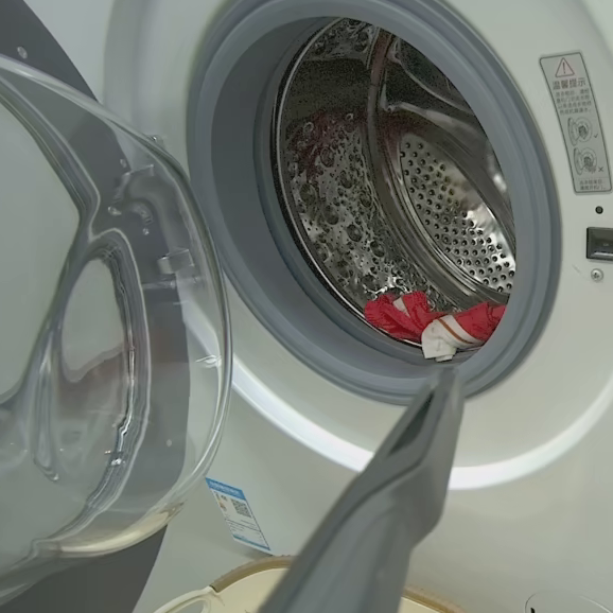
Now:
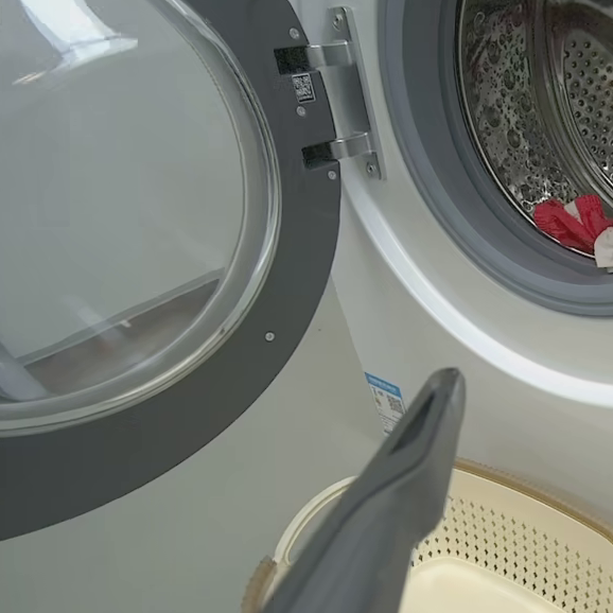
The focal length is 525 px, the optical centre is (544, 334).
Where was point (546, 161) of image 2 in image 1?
[391, 251]
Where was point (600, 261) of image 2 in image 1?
[428, 352]
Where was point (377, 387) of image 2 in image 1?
[219, 492]
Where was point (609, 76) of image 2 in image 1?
[443, 173]
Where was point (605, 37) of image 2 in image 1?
[433, 140]
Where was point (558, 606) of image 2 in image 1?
out of view
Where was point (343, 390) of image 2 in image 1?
[191, 495]
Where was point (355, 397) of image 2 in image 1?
[205, 501]
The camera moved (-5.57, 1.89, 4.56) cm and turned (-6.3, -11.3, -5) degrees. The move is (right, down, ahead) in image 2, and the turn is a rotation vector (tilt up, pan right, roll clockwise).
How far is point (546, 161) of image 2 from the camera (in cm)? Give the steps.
Match in image 1: (391, 251)
Lens distortion: small
With the camera's turn undone = (391, 251) rotated by (6.3, 11.3, 5) degrees = (506, 186)
Parallax in x = 506 - 546 = -40 px
Pixels from centre = 506 - 544 = -38 px
Depth = (focal length * move right - pixels from centre * move ahead) / parallax = (525 * (-5.57) - (-38) * 4.56) / (-40) = (-2924.25 - (-173.28)) / (-40) = -2750.97 / (-40) = 68.8 cm
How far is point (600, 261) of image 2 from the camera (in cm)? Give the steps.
Match in image 1: (428, 352)
Lens distortion: small
With the camera's turn undone = (428, 352) rotated by (6.3, 11.3, 5) degrees = (535, 289)
Parallax in x = 535 - 600 = -65 px
Pixels from centre = 535 - 544 = -9 px
Depth = (focal length * move right - pixels from centre * move ahead) / parallax = (525 * (-5.57) - (-9) * 4.56) / (-65) = (-2924.25 - (-41.04)) / (-65) = -2883.21 / (-65) = 44.4 cm
